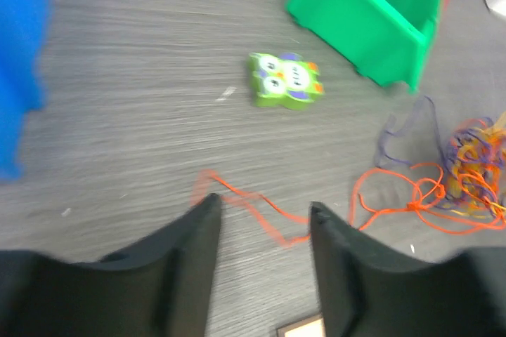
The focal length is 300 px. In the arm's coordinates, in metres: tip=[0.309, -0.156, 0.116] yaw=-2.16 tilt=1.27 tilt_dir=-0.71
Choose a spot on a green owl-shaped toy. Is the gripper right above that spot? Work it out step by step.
Green owl-shaped toy: pixel (287, 87)
Going straight down, the gripper lands at: (219, 238)
Offset right in the image ~ 0.051 m
Offset up in the image ~ 0.141 m
Image right, in the arm's axes = (cos(yaw), sin(yaw)) = (cos(-2.16), sin(-2.16)) = (-0.556, -0.831)
Image up, in the arm's axes = (-sin(yaw), cos(yaw)) = (0.831, -0.556)
Move = offset right * image right + offset up * image up = 0.051 * (-0.556, -0.831) + 0.141 * (0.831, -0.556) = (0.089, -0.121) m
Target = tip + move = (0.309, -0.156) + (0.089, -0.121) = (0.398, -0.277) m
Distance to move = sqrt(0.089**2 + (-0.121)**2) = 0.150 m
Lined up (within 0.02 m)? 0.150 >= 0.02, so no
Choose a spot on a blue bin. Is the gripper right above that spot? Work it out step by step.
Blue bin: pixel (9, 20)
Going straight down, the gripper lands at: (219, 238)
Offset right in the image ~ -0.139 m
Offset up in the image ~ 0.100 m
Image right, in the arm's axes = (cos(yaw), sin(yaw)) = (cos(-2.16), sin(-2.16)) = (-0.556, -0.831)
Image up, in the arm's axes = (-sin(yaw), cos(yaw)) = (0.831, -0.556)
Move = offset right * image right + offset up * image up = -0.139 * (-0.556, -0.831) + 0.100 * (0.831, -0.556) = (0.160, 0.060) m
Target = tip + move = (0.309, -0.156) + (0.160, 0.060) = (0.469, -0.096) m
Distance to move = sqrt(0.160**2 + 0.060**2) = 0.171 m
Lined up (within 0.02 m)? 0.171 >= 0.02, so no
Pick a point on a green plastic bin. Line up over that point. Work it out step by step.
Green plastic bin: pixel (379, 31)
Going straight down, the gripper lands at: (219, 238)
Offset right in the image ~ 0.138 m
Offset up in the image ~ 0.204 m
Image right, in the arm's axes = (cos(yaw), sin(yaw)) = (cos(-2.16), sin(-2.16)) = (-0.556, -0.831)
Image up, in the arm's axes = (-sin(yaw), cos(yaw)) = (0.831, -0.556)
Move = offset right * image right + offset up * image up = 0.138 * (-0.556, -0.831) + 0.204 * (0.831, -0.556) = (0.093, -0.228) m
Target = tip + move = (0.309, -0.156) + (0.093, -0.228) = (0.402, -0.384) m
Distance to move = sqrt(0.093**2 + (-0.228)**2) = 0.246 m
Already lined up (within 0.02 m)? 0.246 >= 0.02, so no
